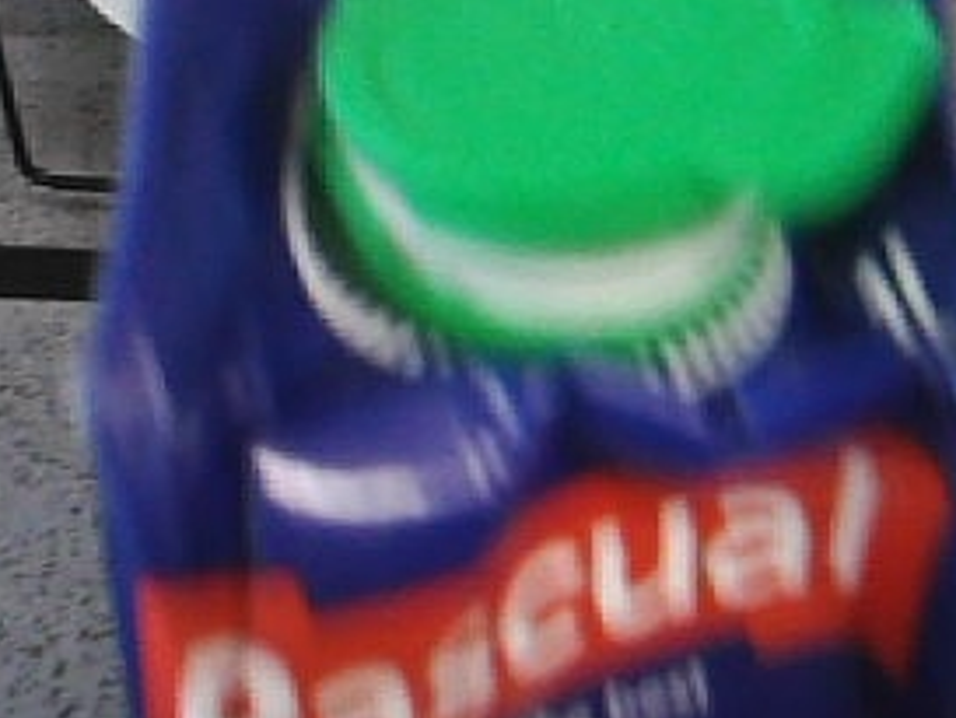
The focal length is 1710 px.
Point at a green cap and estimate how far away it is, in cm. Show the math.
Pixel: (590, 99)
Endpoints: (323, 120), (915, 120)
Size in the image = 915 - 323 = 592 px
Physical size ~ 3.2 cm
Depth = focal length * physical size / size in the image = 1710 * 3.2 / 592 = 9.2 cm
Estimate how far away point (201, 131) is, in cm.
9.4
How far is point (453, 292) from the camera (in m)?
0.09
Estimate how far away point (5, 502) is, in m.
0.33
